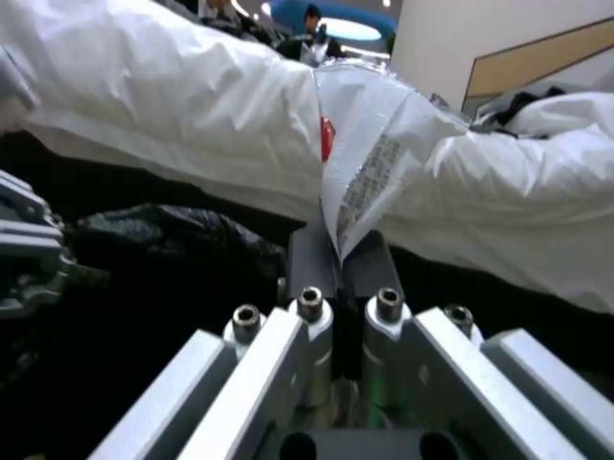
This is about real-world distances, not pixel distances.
how far between pixel (444, 80) and pixel (270, 225)
Reply in plain English. Straight-line distance, pixel (444, 80) to pixel (270, 225): 254.1 centimeters.
Tell me the distance between the camera and pixel (444, 80). Reply in plain English. As far as I can tell, pixel (444, 80) is 264.2 centimeters from the camera.
Give the depth of pixel (586, 130) relative to the camera. Reply in plain English. From where the picture was taken, pixel (586, 130) is about 75.0 centimeters away.
Is pixel (270, 225) more distant from the camera than 51 centimeters? Reply YES or NO. YES.
How far off is pixel (397, 236) from whoever took this picture? Reply in plain English. From the lens, pixel (397, 236) is about 65.3 centimeters away.
Is pixel (598, 40) more than 58 centimeters from where the picture was taken? Reply YES or NO. YES.
